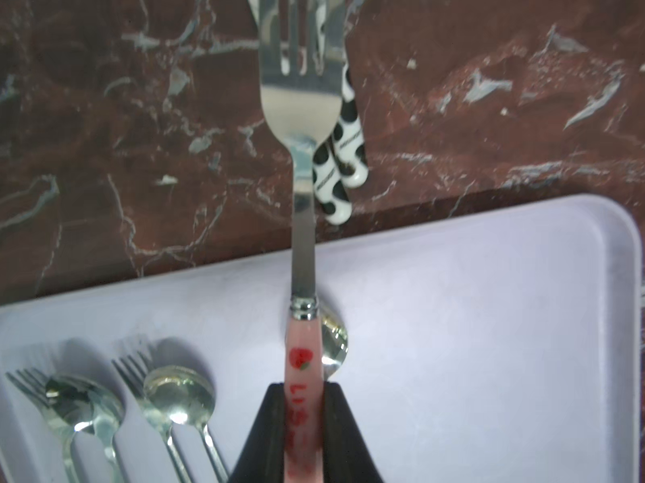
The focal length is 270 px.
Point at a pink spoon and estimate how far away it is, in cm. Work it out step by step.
Location: (335, 342)
Edge pixels: (331, 309), (337, 370)
Span in the image = √((337 − 331)² + (370 − 309)²) = 61 px
True span ≈ 3.5 cm
Depth = focal length × true span ÷ span in the image = 270 × 3.5 ÷ 61 = 15.5 cm
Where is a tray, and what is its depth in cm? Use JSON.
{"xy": [502, 293], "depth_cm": 15.9}
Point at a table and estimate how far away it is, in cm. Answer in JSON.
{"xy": [62, 125], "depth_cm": 14.8}
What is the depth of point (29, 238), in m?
0.158
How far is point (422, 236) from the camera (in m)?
0.153
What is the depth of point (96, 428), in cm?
16.6
